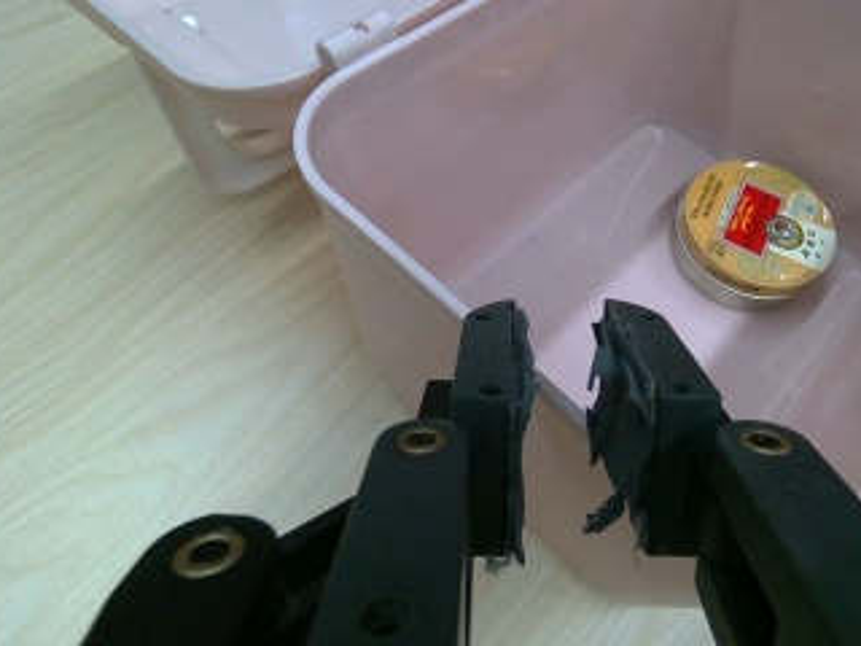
What's the range from the camera to the round gold tin seen at x=754, y=227? Answer "NOT_FOUND" if you can't see it. 10.2 inches
